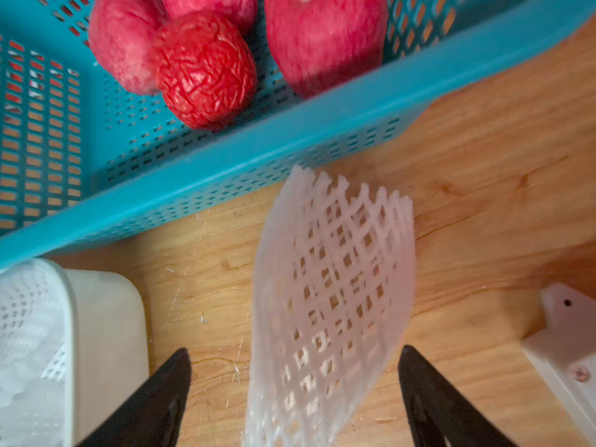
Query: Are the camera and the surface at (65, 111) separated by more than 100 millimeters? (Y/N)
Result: Y.
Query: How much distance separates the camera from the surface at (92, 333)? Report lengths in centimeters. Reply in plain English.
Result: The distance from the camera to the surface at (92, 333) is 15.6 centimeters.
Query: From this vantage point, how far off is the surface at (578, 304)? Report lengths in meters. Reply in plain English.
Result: The distance from the camera to the surface at (578, 304) is 0.124 meters.
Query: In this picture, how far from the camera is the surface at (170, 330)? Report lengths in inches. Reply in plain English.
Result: Seen from the camera, the surface at (170, 330) lies at a depth of 7.9 inches.
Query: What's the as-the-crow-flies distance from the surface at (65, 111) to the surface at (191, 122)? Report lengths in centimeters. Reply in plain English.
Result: The actual distance between the surface at (65, 111) and the surface at (191, 122) is close to 16.9 centimeters.
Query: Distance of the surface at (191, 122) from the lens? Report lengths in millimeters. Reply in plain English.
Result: Relative to the camera, the surface at (191, 122) sits at a depth of 176 millimeters.
